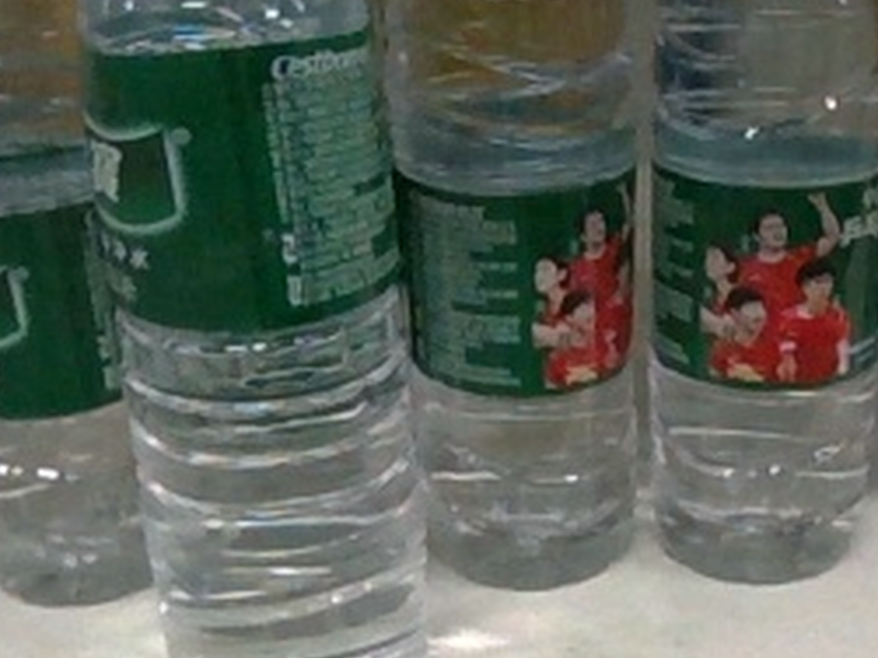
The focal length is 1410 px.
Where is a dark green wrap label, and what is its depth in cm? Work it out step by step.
Position in the image: (257, 197)
Opposite edges: (232, 46), (254, 333)
Size in the image = √((254 - 232)² + (333 - 46)²) = 288 px
Actual size ≈ 5.4 cm
Depth = focal length · actual size / size in the image = 1410 · 5.4 / 288 = 26.4 cm
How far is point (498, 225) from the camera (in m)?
0.341
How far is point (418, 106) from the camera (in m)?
0.335
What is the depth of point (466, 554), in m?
0.398
